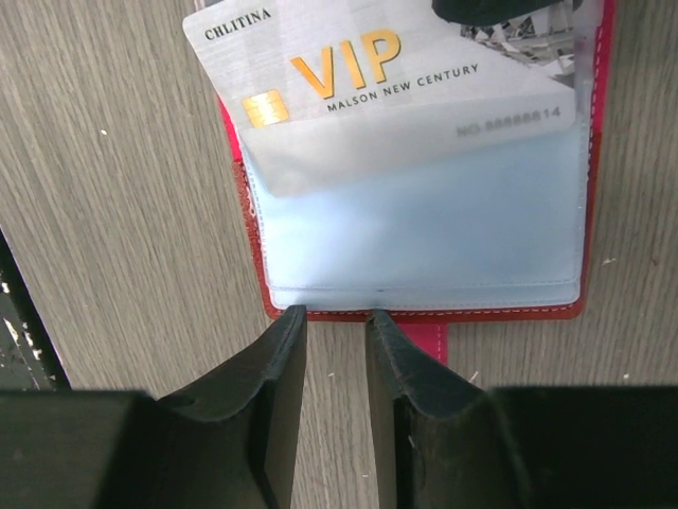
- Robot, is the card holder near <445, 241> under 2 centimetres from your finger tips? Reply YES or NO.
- NO
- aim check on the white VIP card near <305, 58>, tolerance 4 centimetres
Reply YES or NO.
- NO
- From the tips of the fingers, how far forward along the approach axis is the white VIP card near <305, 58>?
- 2.8 centimetres
